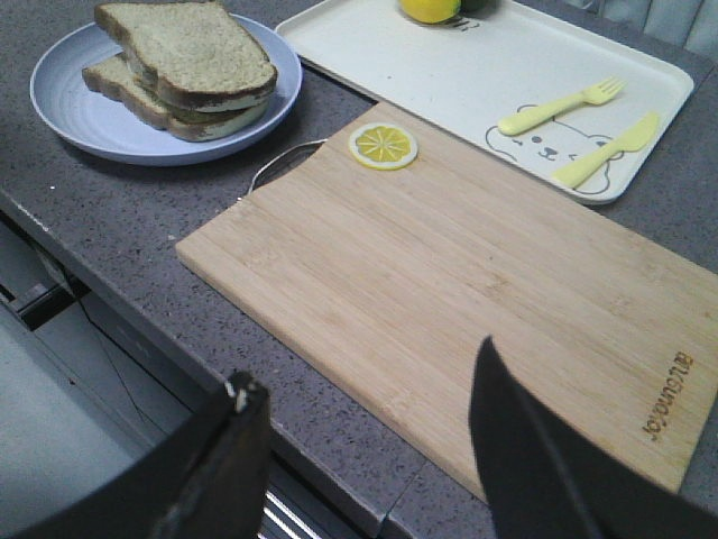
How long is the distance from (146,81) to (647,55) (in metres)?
0.508

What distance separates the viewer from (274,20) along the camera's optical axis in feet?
2.003

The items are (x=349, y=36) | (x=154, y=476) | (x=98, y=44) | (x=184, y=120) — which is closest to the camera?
(x=154, y=476)

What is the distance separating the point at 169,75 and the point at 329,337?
24.5cm

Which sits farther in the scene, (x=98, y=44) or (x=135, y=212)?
(x=98, y=44)

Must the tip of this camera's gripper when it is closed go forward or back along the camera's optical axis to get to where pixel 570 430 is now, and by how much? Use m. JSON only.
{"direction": "back", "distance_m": 0.031}

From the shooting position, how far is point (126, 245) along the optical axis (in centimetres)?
39.6

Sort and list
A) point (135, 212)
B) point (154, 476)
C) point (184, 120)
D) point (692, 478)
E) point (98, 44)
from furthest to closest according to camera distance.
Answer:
point (98, 44) → point (184, 120) → point (135, 212) → point (692, 478) → point (154, 476)

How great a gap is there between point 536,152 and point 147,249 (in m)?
0.337

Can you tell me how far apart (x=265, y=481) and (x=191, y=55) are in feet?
1.372

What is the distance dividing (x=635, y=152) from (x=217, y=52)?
379 mm

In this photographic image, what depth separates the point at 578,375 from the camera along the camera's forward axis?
0.337m

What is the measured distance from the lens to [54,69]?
48.9 cm

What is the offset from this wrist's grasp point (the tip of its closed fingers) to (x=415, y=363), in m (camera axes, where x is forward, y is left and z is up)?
(0.218, -0.033, -0.033)

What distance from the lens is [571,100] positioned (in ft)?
1.759

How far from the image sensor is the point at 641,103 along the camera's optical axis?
0.555 meters

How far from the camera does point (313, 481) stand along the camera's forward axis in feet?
1.063

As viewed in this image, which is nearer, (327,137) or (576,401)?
(576,401)

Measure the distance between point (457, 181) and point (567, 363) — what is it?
16.8 cm

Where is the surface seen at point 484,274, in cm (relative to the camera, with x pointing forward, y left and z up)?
(38.3, -8.9, -1.2)

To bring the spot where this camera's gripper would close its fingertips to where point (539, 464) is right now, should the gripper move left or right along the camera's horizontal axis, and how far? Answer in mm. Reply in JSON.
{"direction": "right", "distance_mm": 23}

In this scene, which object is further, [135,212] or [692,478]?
[135,212]

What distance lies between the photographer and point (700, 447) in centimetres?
33.1

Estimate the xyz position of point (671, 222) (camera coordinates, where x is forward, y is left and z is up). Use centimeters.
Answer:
(45.5, -25.8, 2.7)

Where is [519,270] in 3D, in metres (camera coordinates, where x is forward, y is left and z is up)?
(0.388, -0.115, -0.009)

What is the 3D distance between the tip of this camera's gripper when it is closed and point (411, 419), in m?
0.207

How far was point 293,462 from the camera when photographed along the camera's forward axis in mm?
329
